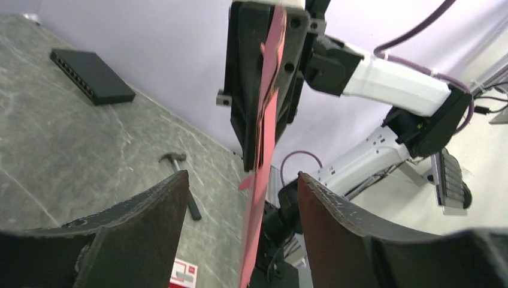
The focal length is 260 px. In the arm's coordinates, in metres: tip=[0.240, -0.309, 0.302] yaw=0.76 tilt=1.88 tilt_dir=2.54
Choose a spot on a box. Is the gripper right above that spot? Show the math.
Box: at (184, 274)
Where the gripper would land: below the image
Gap right in the image ≈ 0.073 m
Gap up in the image ≈ 0.119 m
Image right, in the arm's axes = (cos(yaw), sin(yaw)) = (cos(0.76), sin(0.76)) = (0.725, 0.689)
Image up, in the arm's axes = (-sin(yaw), cos(yaw)) = (-0.689, 0.725)
Move = gap right · image right + gap up · image up = 0.073 · (0.725, 0.689) + 0.119 · (-0.689, 0.725) = (-0.029, 0.137) m
New position = tip + move = (0.240, -0.309) + (-0.029, 0.137) = (0.211, -0.172) m
Distance to move = √((-0.029)² + 0.137²) = 0.140 m
Lined up (within 0.02 m)? 0.140 ≥ 0.02, so no
